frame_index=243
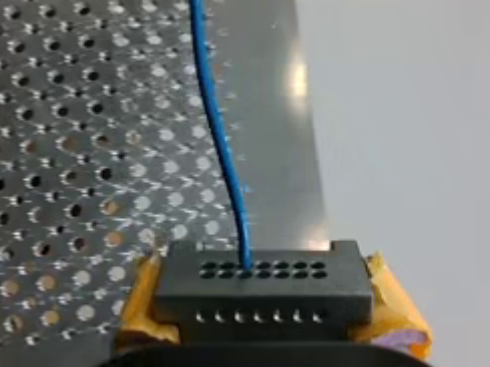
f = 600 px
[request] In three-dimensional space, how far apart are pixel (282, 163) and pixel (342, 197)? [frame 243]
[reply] 5.8 centimeters
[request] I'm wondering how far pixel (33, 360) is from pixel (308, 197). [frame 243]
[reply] 18.8 centimeters
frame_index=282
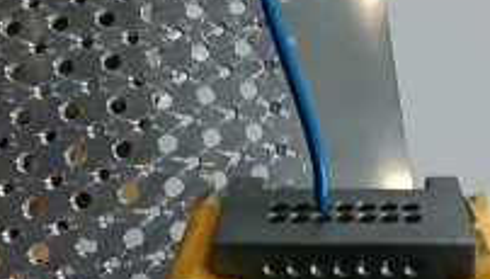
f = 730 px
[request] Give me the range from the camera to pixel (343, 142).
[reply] 34.5 centimeters
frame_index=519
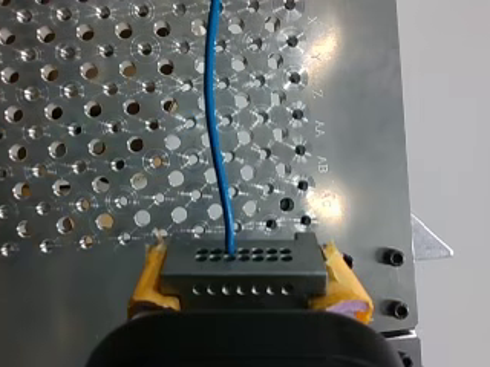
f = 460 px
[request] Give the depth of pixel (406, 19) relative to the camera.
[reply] 28.6 centimeters
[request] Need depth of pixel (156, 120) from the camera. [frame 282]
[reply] 33.9 centimeters
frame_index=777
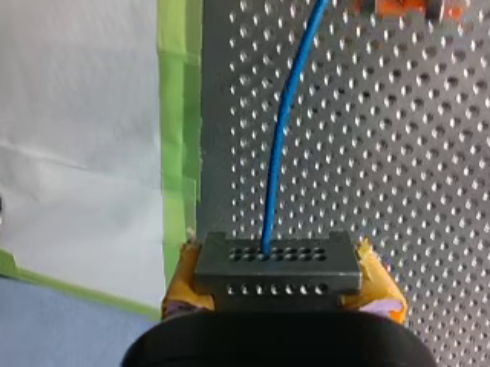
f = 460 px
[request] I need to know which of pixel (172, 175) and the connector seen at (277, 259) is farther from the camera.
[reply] pixel (172, 175)
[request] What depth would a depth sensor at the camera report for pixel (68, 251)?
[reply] 61.0 centimeters
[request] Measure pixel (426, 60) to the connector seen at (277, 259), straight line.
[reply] 26.9 centimeters
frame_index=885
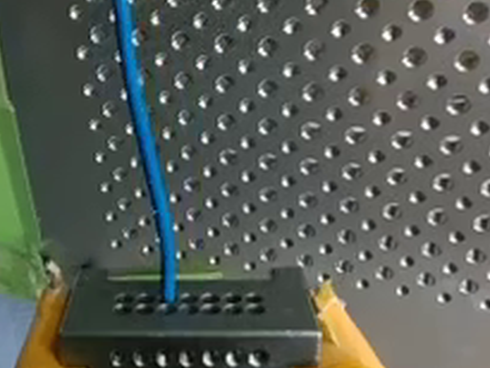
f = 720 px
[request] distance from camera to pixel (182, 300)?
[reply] 12.1 centimeters
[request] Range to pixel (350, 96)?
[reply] 32.7 centimeters
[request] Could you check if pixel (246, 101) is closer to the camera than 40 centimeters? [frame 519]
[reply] yes
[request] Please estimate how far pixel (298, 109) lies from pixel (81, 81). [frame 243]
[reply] 13.3 centimeters
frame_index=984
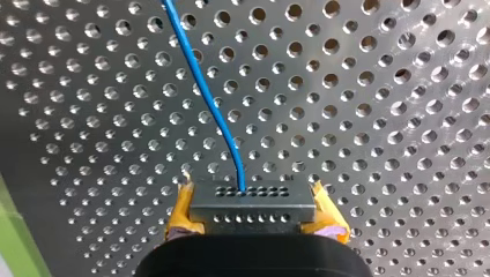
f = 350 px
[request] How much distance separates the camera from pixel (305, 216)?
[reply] 11.4 centimeters
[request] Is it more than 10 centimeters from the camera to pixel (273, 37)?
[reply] yes
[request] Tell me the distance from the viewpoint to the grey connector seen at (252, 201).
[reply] 11.6 centimeters
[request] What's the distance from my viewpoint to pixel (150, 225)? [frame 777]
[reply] 52.6 centimeters
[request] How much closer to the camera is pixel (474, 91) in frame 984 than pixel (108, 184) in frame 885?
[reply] 19.2 centimeters
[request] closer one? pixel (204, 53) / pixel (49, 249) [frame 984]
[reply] pixel (204, 53)
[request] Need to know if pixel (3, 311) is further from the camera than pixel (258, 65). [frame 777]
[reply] yes
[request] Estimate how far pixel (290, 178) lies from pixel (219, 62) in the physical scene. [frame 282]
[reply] 6.3 centimeters
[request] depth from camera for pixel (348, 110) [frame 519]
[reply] 26.4 centimeters
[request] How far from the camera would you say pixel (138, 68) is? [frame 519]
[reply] 24.8 centimeters
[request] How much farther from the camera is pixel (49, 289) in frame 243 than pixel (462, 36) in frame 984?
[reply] 16.3 centimeters
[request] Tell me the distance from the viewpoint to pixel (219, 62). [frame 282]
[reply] 34.2 centimeters
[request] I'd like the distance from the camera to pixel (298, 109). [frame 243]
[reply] 38.3 centimeters
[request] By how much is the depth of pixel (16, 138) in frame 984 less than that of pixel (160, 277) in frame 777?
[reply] 31.0 centimeters
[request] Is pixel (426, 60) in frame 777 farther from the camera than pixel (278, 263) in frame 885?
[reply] no
